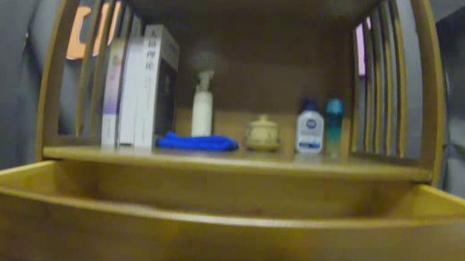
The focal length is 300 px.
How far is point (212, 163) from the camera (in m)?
0.337
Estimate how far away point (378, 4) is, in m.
0.449
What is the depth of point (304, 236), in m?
0.152
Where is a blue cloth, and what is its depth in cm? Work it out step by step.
Location: (207, 142)
Edge pixels: (160, 139), (237, 144)
Apparent size = sqrt((237 - 160)^2 + (144 - 139)^2) = 77 px
True size ≈ 14.6 cm
Distance = focal length * true size / apparent size = 300 * 14.6 / 77 = 56.9 cm
